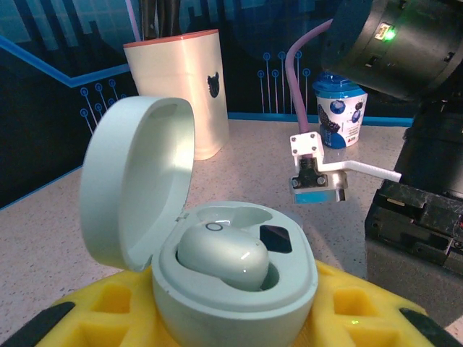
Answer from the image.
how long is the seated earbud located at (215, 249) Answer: 0.021 m
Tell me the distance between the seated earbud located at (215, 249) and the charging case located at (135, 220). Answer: 0.027 m
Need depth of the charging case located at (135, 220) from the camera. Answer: 0.075 m
